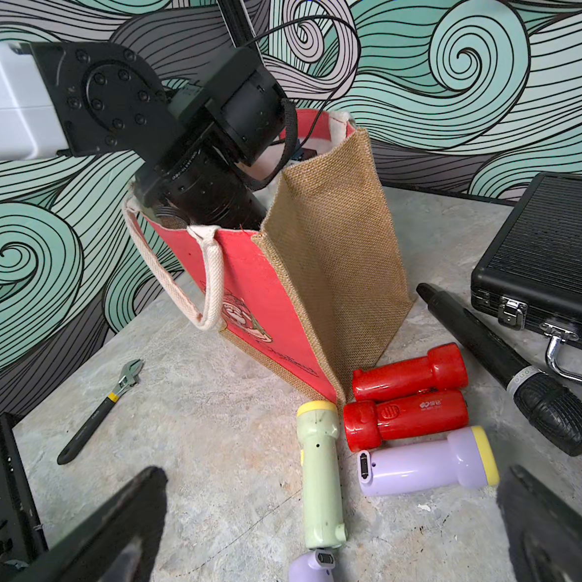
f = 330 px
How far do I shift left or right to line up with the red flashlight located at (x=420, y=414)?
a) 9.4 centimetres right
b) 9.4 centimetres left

a

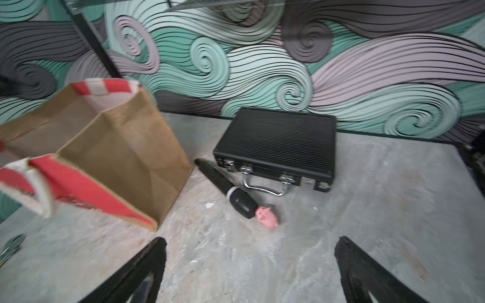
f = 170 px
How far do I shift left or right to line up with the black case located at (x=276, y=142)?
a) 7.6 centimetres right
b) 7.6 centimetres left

a

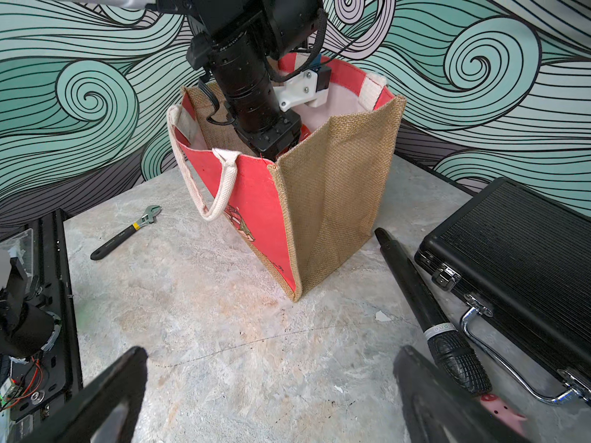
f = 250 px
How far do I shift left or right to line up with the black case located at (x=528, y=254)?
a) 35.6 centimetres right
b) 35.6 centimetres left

a

